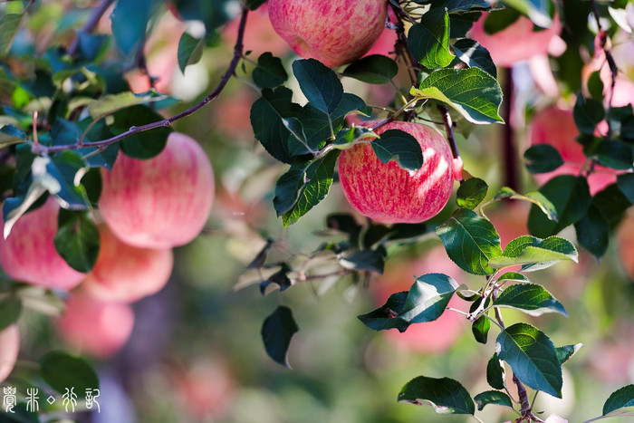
How far should the jaws open to grab the blurred apple at 427,330? Use inches. Round it. Return JSON.
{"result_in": 3}

is the apple in background at 159,195 thinner than 7 inches across
Return JSON.
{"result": true}

Is it the apple in background at 159,195 or the blurred apple at 427,330 that's closer to the camera? Return JSON.
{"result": "apple in background"}

If you measured straight from the apple in background at 159,195 to the blurred apple at 427,330 with a ruler, what would you get? Use inches. Round it. Return JSON.
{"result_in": 14}

